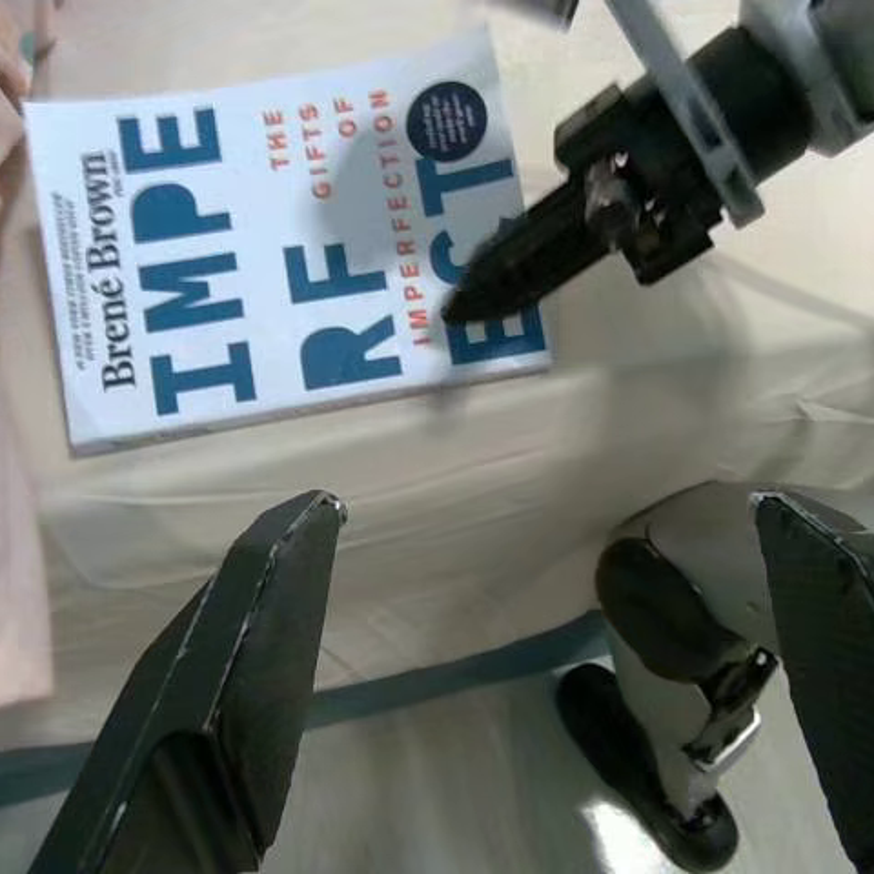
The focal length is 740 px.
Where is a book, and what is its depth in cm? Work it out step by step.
Location: (259, 244)
Edges: (259, 82), (311, 408)
Span in the image = sqrt((311 - 259)^2 + (408 - 82)^2) = 330 px
Real span ≈ 15.1 cm
Distance from the camera = focal length * real span / span in the image = 740 * 15.1 / 330 = 33.9 cm
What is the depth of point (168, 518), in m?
0.306
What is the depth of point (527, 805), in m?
0.634
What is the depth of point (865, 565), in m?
0.083
